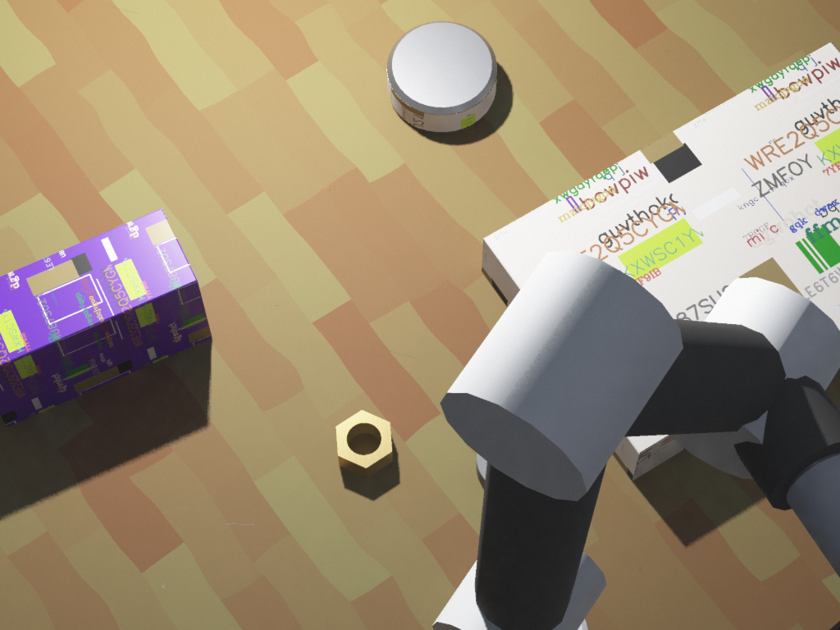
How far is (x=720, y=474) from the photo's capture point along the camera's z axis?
135.5 centimetres

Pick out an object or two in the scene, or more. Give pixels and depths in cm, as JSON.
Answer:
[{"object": "can", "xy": [441, 76], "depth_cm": 145.7}]

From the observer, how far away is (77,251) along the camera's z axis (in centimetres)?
132.7

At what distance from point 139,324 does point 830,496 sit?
54.1 centimetres

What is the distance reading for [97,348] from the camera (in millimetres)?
1333

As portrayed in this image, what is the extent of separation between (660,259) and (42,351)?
441 millimetres

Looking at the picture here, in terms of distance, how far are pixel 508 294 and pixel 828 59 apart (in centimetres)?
30.6

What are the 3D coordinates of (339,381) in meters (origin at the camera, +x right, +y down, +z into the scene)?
(-0.059, 0.048, 1.388)

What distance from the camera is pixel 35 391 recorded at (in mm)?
1347

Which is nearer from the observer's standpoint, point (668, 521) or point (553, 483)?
point (553, 483)

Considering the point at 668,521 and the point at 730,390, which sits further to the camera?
the point at 668,521

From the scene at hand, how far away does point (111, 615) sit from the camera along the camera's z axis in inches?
51.75

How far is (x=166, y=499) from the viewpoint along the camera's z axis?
1350mm

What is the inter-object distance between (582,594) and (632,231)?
313mm

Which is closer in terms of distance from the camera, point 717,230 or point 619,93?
point 717,230

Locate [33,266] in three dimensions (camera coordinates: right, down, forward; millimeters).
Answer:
(-269, -34, 1322)

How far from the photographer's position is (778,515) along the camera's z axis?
134.2cm

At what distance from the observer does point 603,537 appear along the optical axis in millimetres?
1336
